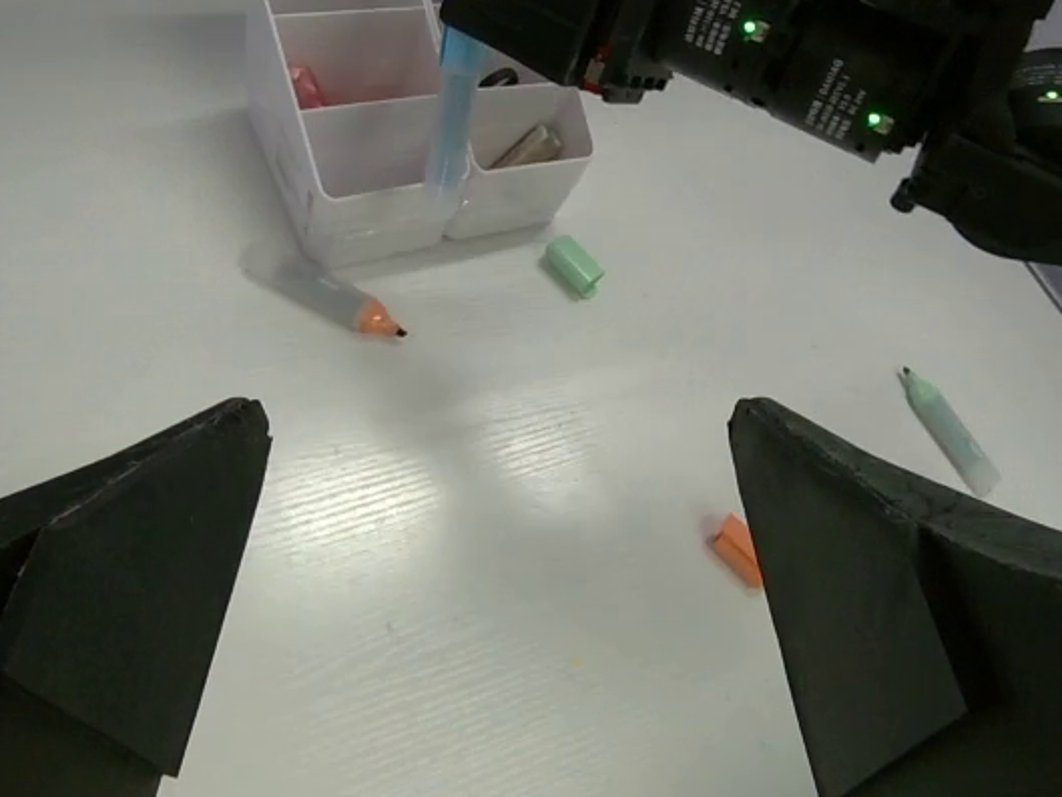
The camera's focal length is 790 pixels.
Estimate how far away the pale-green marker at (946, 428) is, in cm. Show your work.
Actual span ≈ 10.3 cm
Edges: (904, 370), (990, 489)
Span in pixels = sqrt((990 - 904)^2 + (489 - 370)^2) = 147 px
Depth = focal length * actual span / span in pixels = 790 * 10.3 / 147 = 55.4 cm
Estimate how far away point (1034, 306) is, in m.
0.708
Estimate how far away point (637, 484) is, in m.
0.478
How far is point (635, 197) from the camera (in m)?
0.610
